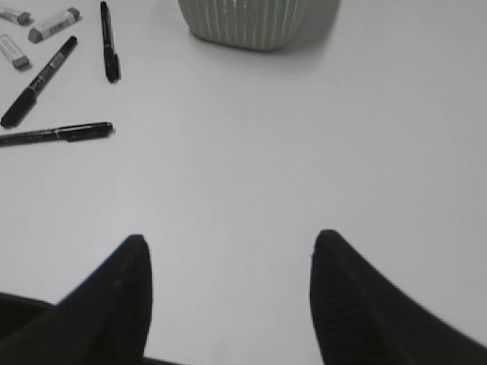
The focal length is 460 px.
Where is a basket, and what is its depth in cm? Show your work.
Position in the image: (239, 6)
Edges: (181, 7), (307, 7)
Span in pixels = 307 - 181 = 126 px
Physical span ≈ 13.2 cm
Depth = focal length · physical span / span in pixels = 460 · 13.2 / 126 = 48.2 cm
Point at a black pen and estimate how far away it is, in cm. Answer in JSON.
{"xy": [15, 114], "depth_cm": 44.1}
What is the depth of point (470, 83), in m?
0.480
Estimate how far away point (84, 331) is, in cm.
7.6
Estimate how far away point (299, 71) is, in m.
0.490
